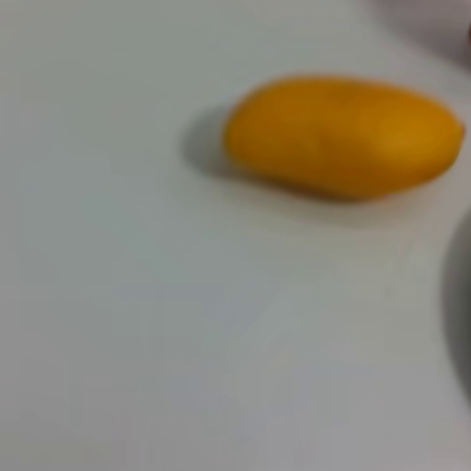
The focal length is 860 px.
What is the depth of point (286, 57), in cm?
54.8
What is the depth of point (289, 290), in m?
0.433
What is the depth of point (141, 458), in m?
0.371
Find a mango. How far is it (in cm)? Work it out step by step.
Location: (345, 135)
Endpoints: (225, 121), (456, 154)
Size in the image = sqrt((456 - 225)^2 + (154 - 121)^2) = 233 px
Physical size: about 12.1 cm
Depth = focal length * physical size / size in the image = 860 * 12.1 / 233 = 44.7 cm
